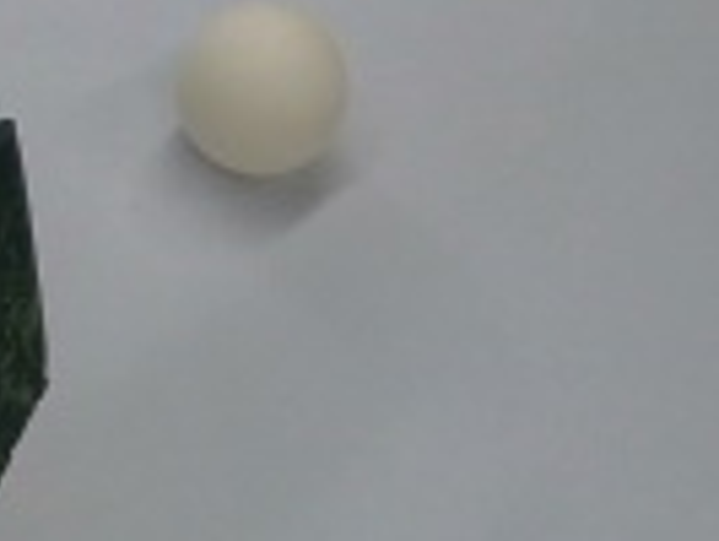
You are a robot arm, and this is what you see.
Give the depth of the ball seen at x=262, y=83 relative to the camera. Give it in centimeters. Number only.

26.1

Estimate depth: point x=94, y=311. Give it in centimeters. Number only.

25.5

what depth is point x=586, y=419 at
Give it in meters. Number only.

0.260

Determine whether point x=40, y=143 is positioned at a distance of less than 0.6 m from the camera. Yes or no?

Yes.

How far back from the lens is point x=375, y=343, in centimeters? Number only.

26.2

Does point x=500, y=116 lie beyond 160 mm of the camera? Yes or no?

Yes.

